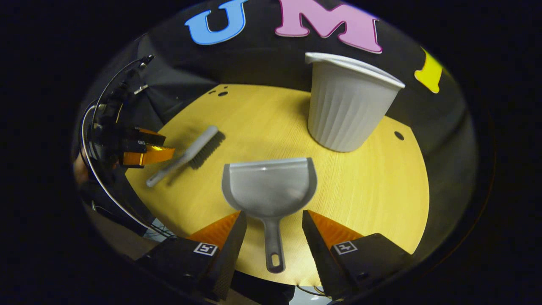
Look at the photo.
Between the point at (280, 155) and the point at (170, 86), which is at greater depth? Tell me briefly.
That's the point at (170, 86).

How far does the point at (170, 86) sit from the point at (280, 155)? Tell me briefly.
About 69.8 centimeters.

Which one is more in the foreground, the point at (230, 237) or the point at (246, 192)? Tell me briefly.
The point at (230, 237) is nearer the lens.

